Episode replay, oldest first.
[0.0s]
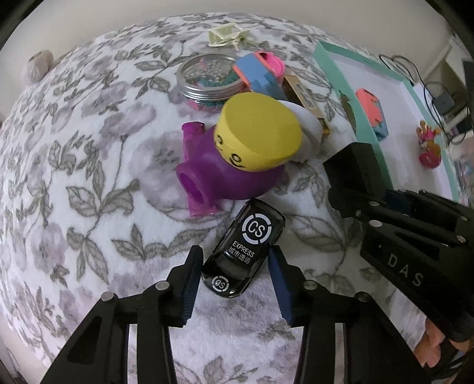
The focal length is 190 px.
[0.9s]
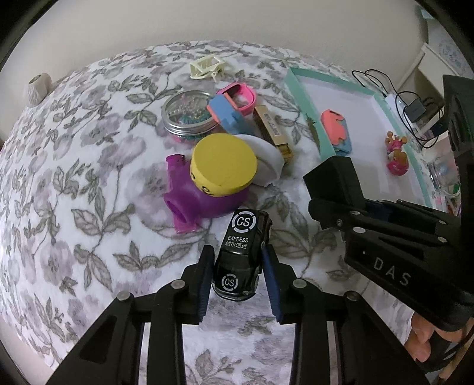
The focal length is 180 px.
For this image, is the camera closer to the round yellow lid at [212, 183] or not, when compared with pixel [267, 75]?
yes
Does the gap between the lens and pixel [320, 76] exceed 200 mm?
yes
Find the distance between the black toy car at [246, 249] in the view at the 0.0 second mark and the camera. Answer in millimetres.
104 mm
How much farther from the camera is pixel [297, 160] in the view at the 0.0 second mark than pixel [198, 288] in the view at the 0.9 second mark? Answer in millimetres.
66 mm
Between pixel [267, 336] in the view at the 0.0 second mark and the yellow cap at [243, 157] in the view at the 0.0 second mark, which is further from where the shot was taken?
pixel [267, 336] in the view at the 0.0 second mark
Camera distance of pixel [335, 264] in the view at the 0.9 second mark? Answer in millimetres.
162 mm
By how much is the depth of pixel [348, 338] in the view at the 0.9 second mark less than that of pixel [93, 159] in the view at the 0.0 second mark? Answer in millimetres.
98 mm
